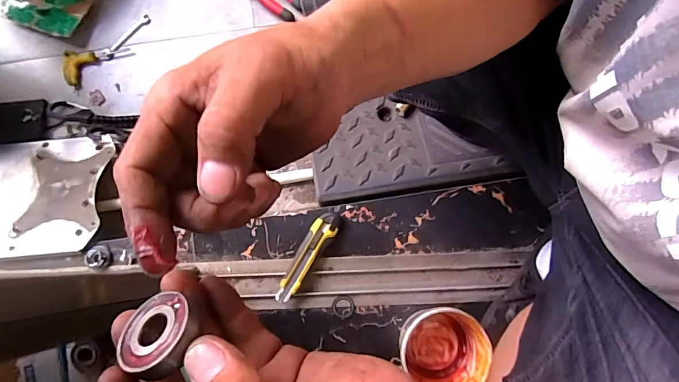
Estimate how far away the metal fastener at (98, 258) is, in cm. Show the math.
Edge pixels: (83, 257), (112, 257)
True size across the line of sight ≈ 4.7 cm
Size in pixels = 112 - 83 = 29 px
Focal length ≈ 430 px
Distance = focal length · true size / size in pixels = 430 · 4.7 / 29 = 69.7 cm
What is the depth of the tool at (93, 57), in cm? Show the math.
Edge pixels: (63, 76), (149, 16)
True size across the line of sight ≈ 20.2 cm
Size in pixels = √((149 - 63)² + (76 - 16)²) = 105 px
Distance = focal length · true size / size in pixels = 430 · 20.2 / 105 = 82.7 cm
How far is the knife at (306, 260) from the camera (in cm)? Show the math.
Edge pixels: (335, 212), (275, 300)
True size across the line of sight ≈ 16.7 cm
Size in pixels = √((335 - 275)² + (300 - 212)²) = 107 px
Distance = focal length · true size / size in pixels = 430 · 16.7 / 107 = 67.1 cm
